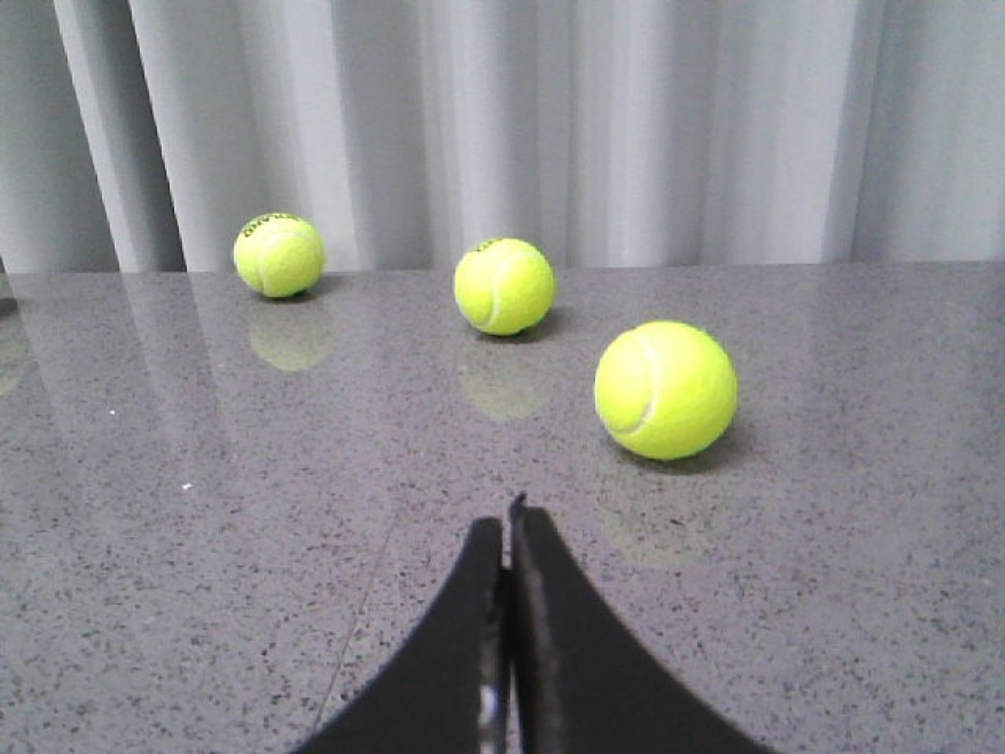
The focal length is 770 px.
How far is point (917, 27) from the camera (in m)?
0.59
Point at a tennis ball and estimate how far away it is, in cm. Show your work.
Location: (665, 385)
Edge pixels: (614, 340), (713, 438)
Size in the image = √((713 - 614)² + (438 - 340)²) = 139 px
True size ≈ 6.4 cm
Distance = focal length · true size / size in the image = 770 · 6.4 / 139 = 35.5 cm
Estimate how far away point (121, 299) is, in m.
0.64
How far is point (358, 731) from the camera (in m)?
0.06
